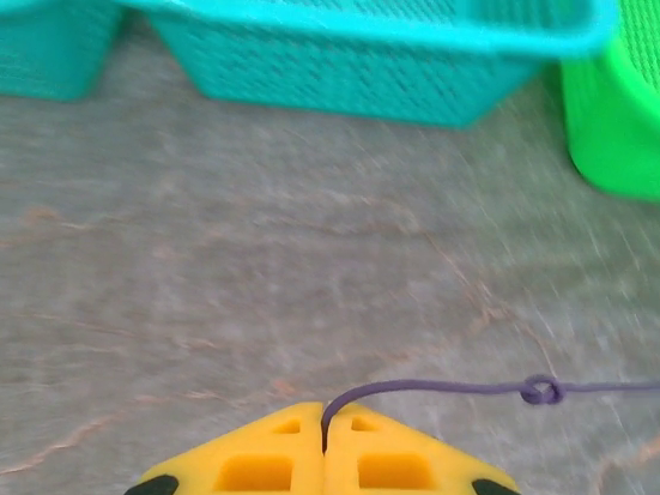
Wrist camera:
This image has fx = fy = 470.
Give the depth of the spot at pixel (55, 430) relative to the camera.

22.7 cm

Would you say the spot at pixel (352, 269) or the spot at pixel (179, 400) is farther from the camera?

the spot at pixel (352, 269)

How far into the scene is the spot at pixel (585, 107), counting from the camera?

28.7 cm

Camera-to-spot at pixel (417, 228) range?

29.2 cm

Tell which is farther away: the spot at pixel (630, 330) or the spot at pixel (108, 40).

the spot at pixel (108, 40)

